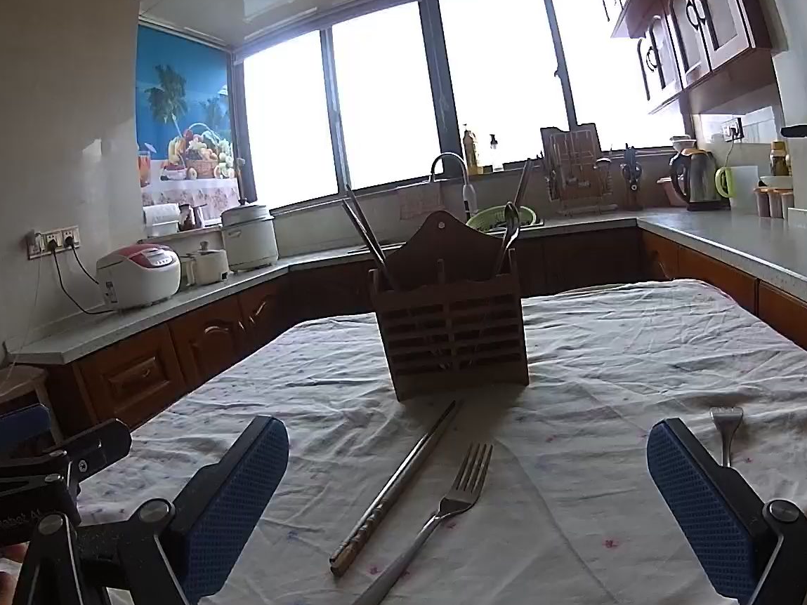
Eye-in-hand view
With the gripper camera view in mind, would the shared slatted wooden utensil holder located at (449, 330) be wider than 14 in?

No

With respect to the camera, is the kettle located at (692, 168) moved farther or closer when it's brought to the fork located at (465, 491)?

Closer

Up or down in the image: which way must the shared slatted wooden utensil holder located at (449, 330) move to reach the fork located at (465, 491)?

Down

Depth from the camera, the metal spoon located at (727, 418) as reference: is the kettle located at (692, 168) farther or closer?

Farther

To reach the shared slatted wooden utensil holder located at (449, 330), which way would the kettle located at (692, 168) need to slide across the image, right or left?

Left

